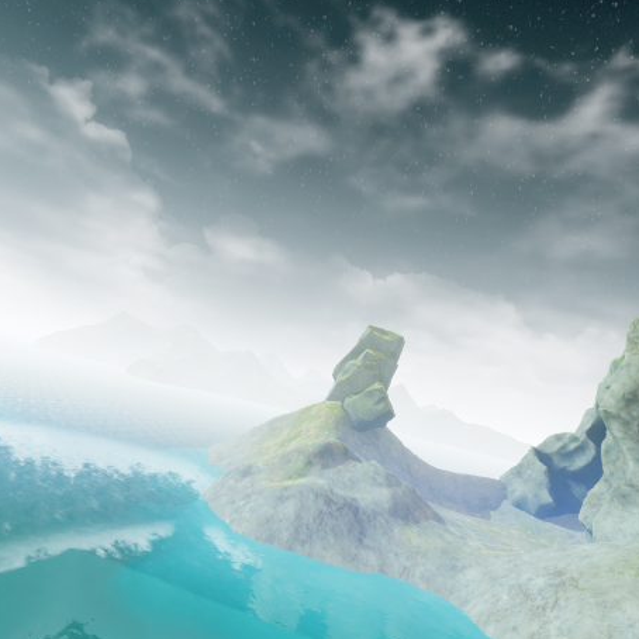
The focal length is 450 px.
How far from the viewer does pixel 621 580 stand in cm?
3212

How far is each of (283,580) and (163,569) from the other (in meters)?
9.32

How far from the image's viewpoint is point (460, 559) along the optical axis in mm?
39975

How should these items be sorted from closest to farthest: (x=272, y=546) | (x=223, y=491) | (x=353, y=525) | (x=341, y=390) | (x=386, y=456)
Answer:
(x=272, y=546), (x=353, y=525), (x=223, y=491), (x=386, y=456), (x=341, y=390)

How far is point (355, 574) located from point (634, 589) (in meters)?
18.3

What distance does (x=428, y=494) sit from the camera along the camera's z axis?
62904mm

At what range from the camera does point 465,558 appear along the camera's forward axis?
40060mm

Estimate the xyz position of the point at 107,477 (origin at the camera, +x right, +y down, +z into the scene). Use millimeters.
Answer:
(-31203, 22943, 65291)

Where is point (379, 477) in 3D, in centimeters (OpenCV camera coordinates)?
(594, 1650, 4942)

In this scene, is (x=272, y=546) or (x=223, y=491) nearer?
(x=272, y=546)

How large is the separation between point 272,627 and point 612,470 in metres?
34.8

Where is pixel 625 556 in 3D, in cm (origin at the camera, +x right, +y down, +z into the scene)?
(2086, 1622, 3418)

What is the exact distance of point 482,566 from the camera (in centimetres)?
3884

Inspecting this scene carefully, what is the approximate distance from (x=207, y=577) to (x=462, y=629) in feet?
60.8

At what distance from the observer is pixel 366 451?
6474 centimetres

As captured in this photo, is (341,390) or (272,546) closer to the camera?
(272,546)

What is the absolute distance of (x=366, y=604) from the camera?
35076mm

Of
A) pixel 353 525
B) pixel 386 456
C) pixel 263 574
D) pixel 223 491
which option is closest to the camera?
pixel 263 574

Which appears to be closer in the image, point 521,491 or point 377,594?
point 377,594

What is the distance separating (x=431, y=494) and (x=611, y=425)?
25.3 meters

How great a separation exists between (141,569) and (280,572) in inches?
427

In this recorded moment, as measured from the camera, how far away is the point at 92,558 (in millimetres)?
40714

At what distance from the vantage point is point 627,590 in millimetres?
31247
